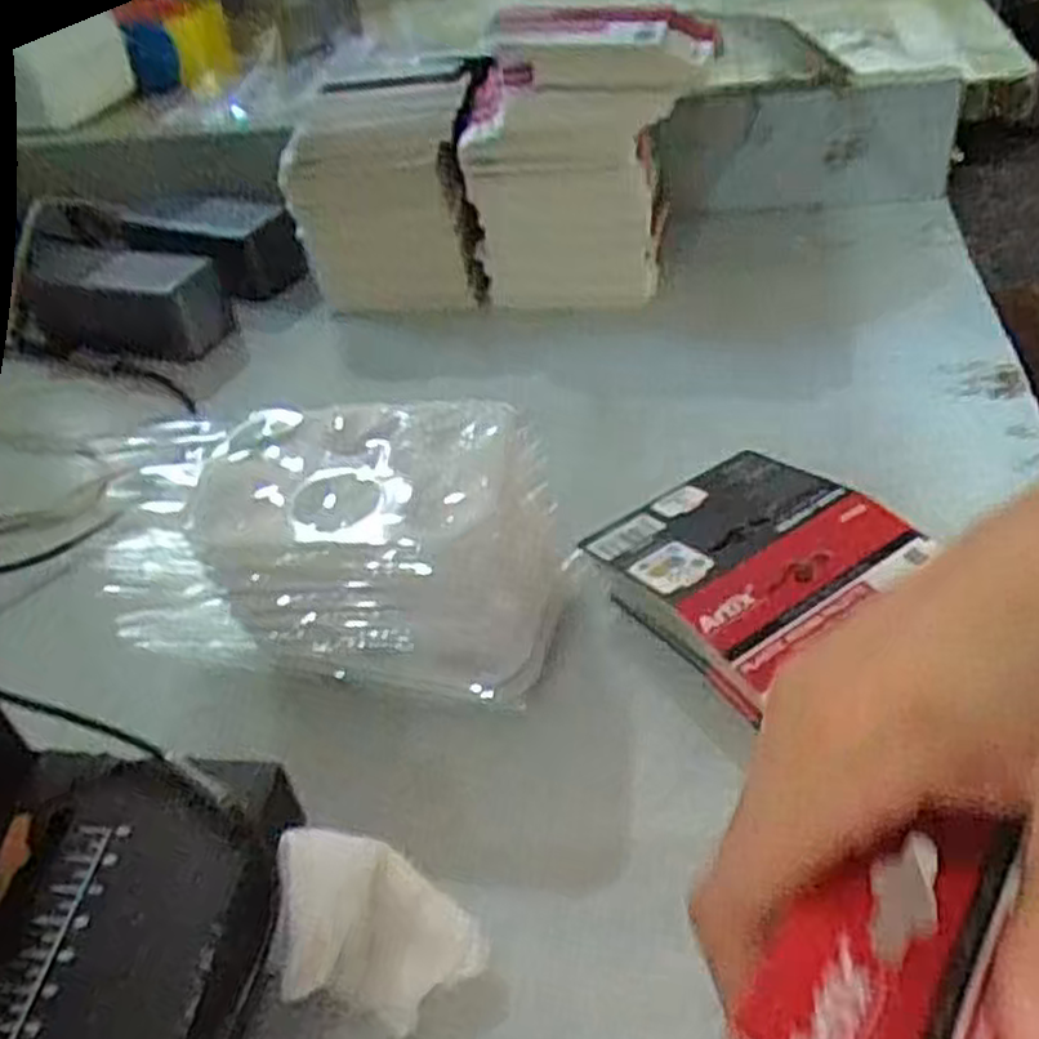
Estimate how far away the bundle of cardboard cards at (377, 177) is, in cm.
63.4
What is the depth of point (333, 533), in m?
0.35
